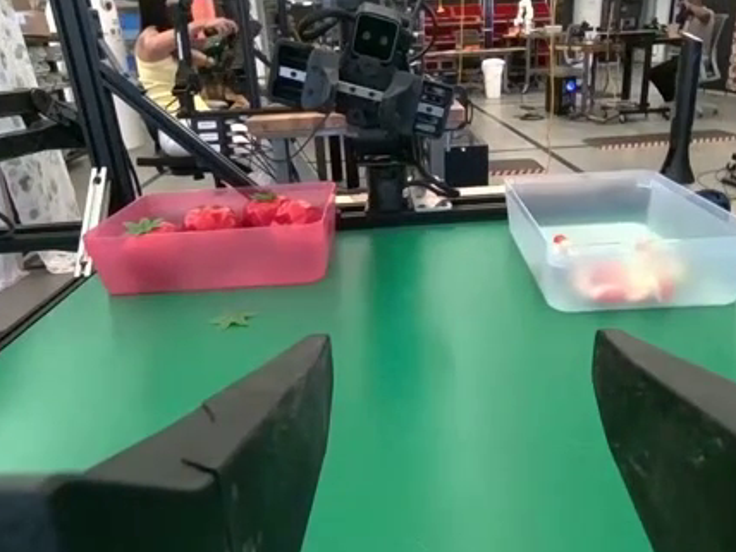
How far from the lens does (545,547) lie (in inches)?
11.27

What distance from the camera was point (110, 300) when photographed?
0.62m

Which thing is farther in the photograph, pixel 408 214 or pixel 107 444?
pixel 408 214

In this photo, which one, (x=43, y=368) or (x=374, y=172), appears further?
(x=374, y=172)

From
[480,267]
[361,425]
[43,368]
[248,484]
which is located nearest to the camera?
[248,484]

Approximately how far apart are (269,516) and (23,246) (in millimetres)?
913

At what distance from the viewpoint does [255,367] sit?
1.536ft

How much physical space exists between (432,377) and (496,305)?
0.454 feet

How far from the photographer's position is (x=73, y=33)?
0.70 meters

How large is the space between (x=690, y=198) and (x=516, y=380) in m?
0.33

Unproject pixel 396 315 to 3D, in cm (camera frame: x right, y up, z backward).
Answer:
(2.8, -3.8, -53.6)

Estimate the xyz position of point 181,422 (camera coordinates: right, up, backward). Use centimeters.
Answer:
(-2.3, -1.8, -7.2)

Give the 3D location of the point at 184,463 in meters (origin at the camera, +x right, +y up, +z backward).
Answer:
(-0.020, -0.020, -0.062)

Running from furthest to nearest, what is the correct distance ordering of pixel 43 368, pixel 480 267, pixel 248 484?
pixel 480 267 → pixel 43 368 → pixel 248 484

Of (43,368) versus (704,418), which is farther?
(43,368)

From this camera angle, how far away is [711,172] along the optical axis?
363.2 cm

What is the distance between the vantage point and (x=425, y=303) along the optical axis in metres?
0.56

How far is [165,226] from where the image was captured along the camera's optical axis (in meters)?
0.66

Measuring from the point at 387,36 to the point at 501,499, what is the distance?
17.50 inches

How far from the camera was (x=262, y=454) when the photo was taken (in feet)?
0.23

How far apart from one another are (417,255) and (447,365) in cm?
25.1

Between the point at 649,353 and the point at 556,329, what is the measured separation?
0.42 meters

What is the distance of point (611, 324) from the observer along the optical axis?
48.6 centimetres
